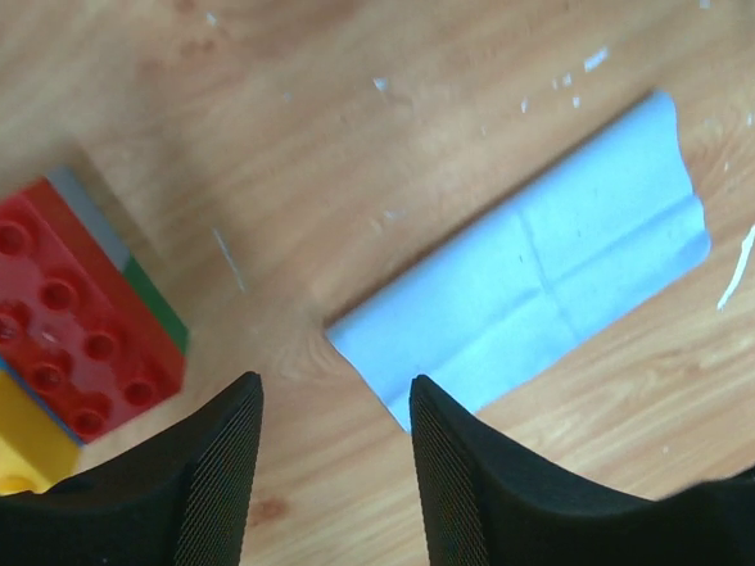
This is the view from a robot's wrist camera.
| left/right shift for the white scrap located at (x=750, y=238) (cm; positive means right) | +16.0 |
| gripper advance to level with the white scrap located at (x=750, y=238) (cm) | 7.9 |
